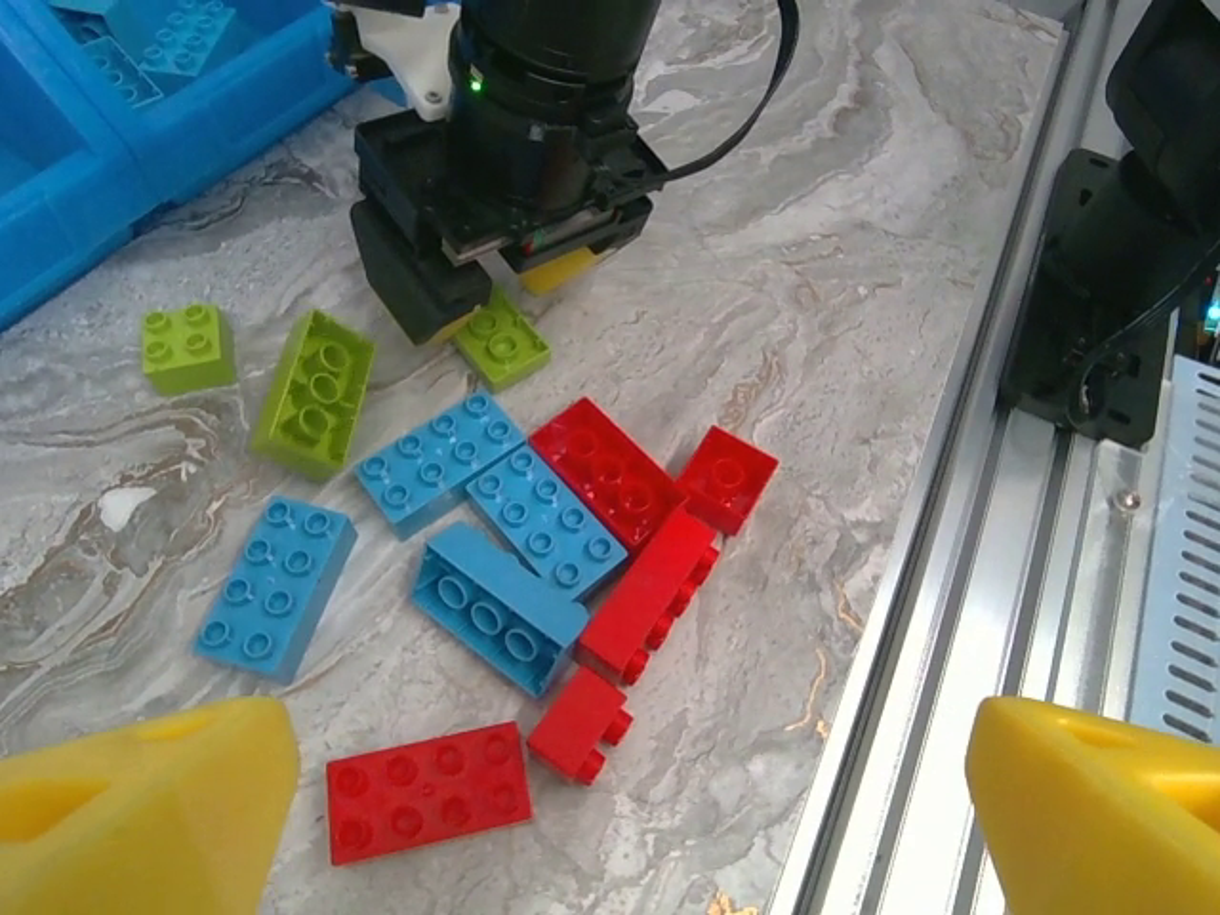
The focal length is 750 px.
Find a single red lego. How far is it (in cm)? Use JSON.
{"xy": [424, 788], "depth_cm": 24.3}
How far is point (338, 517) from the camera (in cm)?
28.7
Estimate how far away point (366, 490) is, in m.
0.31
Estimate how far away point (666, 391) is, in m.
0.35
